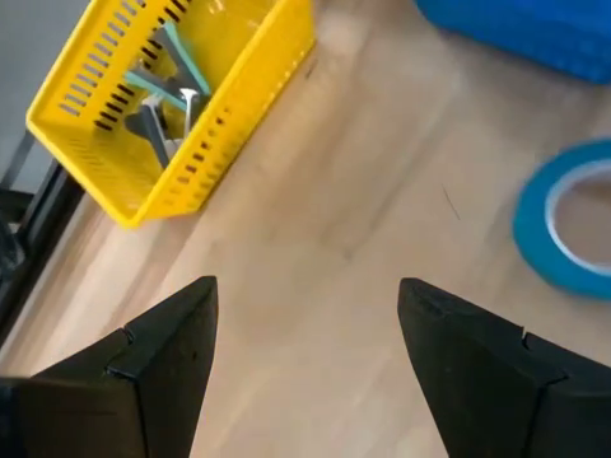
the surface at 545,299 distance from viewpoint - 185 mm.
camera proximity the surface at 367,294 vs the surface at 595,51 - The surface at 595,51.
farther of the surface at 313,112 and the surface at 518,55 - The surface at 313,112.
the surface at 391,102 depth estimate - 219 mm.
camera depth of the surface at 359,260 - 214 mm.
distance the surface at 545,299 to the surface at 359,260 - 83 mm.
